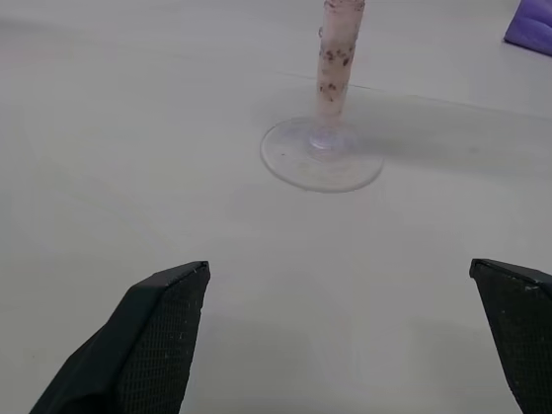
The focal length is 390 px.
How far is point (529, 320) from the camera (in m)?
0.078
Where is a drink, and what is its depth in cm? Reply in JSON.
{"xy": [343, 14], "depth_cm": 16.6}
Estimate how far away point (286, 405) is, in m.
0.103
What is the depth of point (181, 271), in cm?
8.9
